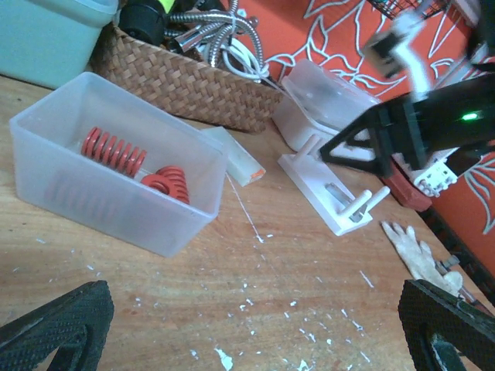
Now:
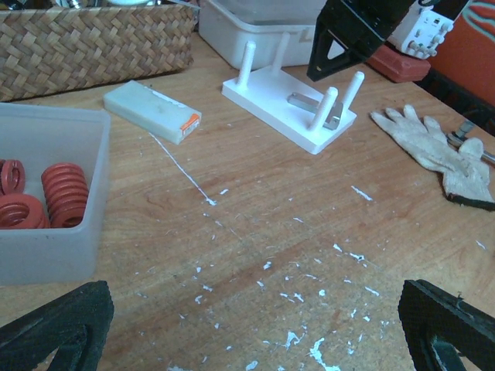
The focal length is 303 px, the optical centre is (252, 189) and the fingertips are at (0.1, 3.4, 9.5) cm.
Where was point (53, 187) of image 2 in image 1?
[172, 181]
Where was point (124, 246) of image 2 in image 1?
[196, 245]
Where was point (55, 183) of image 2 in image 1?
[172, 179]
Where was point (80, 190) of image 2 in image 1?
[186, 192]
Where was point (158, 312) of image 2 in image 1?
[214, 304]
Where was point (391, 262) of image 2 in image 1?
[382, 341]
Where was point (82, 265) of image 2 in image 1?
[179, 244]
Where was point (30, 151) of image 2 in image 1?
[151, 149]
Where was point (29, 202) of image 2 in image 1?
[169, 185]
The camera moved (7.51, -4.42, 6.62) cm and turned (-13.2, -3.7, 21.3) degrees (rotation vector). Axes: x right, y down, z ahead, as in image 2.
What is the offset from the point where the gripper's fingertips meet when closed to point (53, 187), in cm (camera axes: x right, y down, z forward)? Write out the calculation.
Match in image 1: (172, 181)
Lens distortion: small
Corrected for the turn = (172, 181) rotated by (13.2, 3.7, -21.3) degrees = (180, 139)
Disparity in x = 180 - 53 = 127 px
Pixels from centre = 180 - 252 = -72 px
Depth = (focal length * move right - pixels from centre * move ahead) / disparity = (303 * 7.51 - (-72) * 6.62) / 127 = (2275.53 - (-476.64)) / 127 = 2752.17 / 127 = 21.7 cm
Right of the camera ~ -14.5 cm
Down from the camera ~ -0.1 cm
From the fingertips = (right, down, depth) - fingertips = (-14.5, -0.1, 21.7) - (0.1, 3.4, 9.5) = (-14.6, -3.5, 12.2) cm
Is that point where the fingertips would close? no
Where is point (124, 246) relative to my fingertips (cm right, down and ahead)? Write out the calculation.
Match in image 1: (196, 245)
Lens distortion: small
Corrected for the turn = (196, 245) rotated by (13.2, 3.7, -21.3) degrees = (227, 188)
Disparity in x = 227 - 124 = 103 px
Pixels from centre = 227 - 252 = -25 px
Depth = (focal length * move right - pixels from centre * move ahead) / disparity = (303 * 7.51 - (-25) * 6.62) / 103 = (2275.53 - (-165.5)) / 103 = 2441.03 / 103 = 23.7 cm
Right of the camera ~ -10.2 cm
Down from the camera ~ 4.6 cm
From the fingertips = (right, down, depth) - fingertips = (-10.2, 4.6, 23.7) - (0.1, 3.4, 9.5) = (-10.3, 1.2, 14.2) cm
Is that point where the fingertips would close? no
